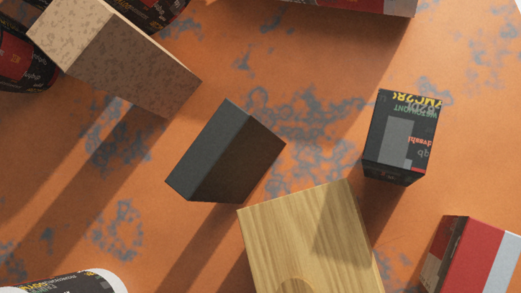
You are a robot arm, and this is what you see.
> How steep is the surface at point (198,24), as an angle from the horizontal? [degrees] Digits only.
0
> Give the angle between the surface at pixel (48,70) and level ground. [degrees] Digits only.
76
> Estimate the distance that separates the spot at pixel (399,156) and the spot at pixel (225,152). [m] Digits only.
0.10
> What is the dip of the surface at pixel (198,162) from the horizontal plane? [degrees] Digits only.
0
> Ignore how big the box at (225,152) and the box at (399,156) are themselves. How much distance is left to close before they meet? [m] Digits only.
0.07
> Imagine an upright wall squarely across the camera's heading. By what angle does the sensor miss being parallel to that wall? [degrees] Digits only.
71
